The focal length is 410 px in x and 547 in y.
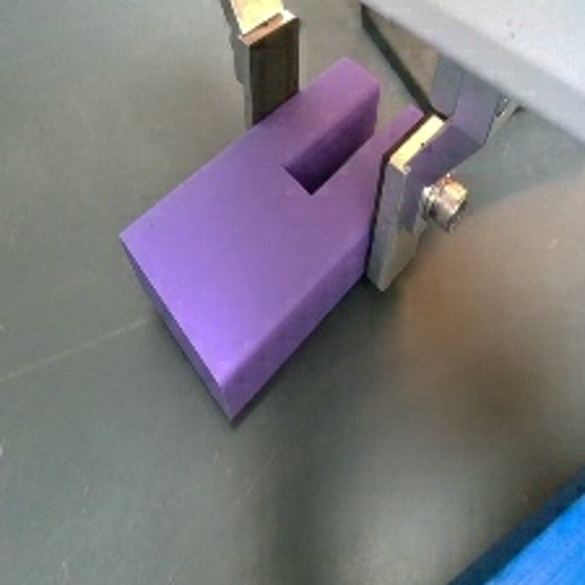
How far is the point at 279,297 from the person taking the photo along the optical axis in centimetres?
12.0

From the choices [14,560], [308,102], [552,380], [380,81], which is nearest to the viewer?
[14,560]

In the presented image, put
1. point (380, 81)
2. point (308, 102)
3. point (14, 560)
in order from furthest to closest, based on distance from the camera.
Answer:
point (380, 81) → point (308, 102) → point (14, 560)

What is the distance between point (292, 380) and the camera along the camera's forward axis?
131mm

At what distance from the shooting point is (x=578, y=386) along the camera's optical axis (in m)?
0.129

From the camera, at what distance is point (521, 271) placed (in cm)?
14.9

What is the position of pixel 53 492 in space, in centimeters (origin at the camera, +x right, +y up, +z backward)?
(-6.7, -4.2, -11.6)

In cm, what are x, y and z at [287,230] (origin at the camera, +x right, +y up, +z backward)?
(-0.2, 1.5, -13.1)

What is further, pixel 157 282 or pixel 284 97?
pixel 284 97

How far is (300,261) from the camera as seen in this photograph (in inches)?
4.97

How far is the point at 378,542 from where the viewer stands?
11.0cm

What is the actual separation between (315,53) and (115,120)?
4.04 inches

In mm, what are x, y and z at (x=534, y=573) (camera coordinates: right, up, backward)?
(38, -33, -64)

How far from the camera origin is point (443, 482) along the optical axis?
0.383 feet

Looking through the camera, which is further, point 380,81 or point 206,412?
point 380,81

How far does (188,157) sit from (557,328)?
151 mm

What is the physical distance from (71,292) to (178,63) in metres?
0.108

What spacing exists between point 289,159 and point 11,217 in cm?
11.2

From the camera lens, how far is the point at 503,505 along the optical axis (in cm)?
11.4

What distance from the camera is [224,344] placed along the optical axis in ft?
0.374

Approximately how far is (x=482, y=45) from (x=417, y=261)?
0.310 feet

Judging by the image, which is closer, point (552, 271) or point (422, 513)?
point (422, 513)
